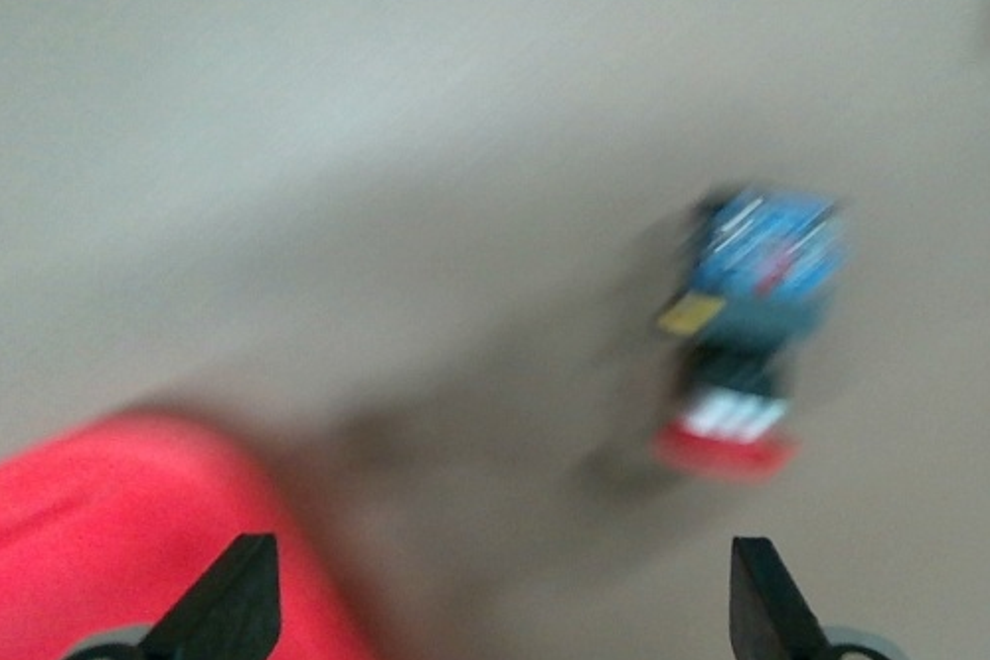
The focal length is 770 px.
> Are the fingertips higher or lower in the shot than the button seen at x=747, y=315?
Lower
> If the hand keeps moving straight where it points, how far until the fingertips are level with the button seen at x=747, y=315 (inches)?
About 2 inches
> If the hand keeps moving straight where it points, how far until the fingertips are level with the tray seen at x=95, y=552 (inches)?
About 2 inches
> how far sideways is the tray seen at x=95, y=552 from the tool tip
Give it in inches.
Left: 5 inches
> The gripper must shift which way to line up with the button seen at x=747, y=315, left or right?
Right
